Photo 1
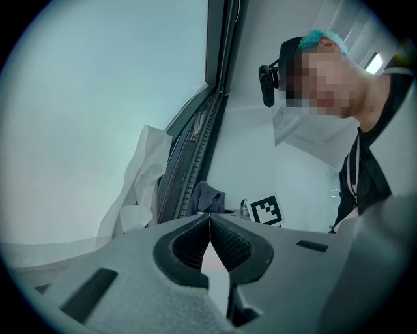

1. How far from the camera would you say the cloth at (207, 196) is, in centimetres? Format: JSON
{"result_cm": 25.0}
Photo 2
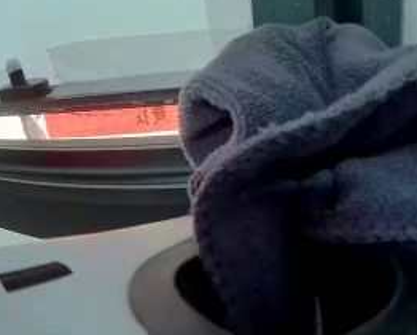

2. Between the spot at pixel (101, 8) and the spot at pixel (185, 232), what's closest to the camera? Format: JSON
{"result": "spot at pixel (185, 232)"}
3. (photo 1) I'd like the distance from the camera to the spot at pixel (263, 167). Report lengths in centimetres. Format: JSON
{"result_cm": 34.5}
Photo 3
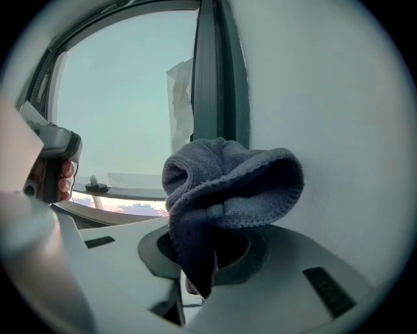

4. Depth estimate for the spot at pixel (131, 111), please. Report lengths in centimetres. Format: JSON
{"result_cm": 24.2}
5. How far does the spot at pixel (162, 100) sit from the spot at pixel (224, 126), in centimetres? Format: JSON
{"result_cm": 24.3}
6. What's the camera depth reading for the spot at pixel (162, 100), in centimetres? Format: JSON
{"result_cm": 24.6}
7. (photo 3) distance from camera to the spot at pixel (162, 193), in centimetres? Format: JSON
{"result_cm": 31.5}
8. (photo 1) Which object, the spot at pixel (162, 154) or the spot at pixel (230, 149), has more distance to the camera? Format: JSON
{"result": "spot at pixel (230, 149)"}
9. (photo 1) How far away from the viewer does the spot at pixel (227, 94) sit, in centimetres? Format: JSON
{"result_cm": 42.1}
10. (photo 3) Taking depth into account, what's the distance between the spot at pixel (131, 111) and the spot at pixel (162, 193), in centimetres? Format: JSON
{"result_cm": 28.6}
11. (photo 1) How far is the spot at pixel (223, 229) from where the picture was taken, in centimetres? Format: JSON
{"result_cm": 8.0}
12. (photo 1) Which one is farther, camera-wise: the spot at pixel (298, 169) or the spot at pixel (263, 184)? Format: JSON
{"result": "spot at pixel (298, 169)"}
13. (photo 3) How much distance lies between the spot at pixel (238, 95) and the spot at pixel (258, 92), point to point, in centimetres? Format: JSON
{"result_cm": 2.5}
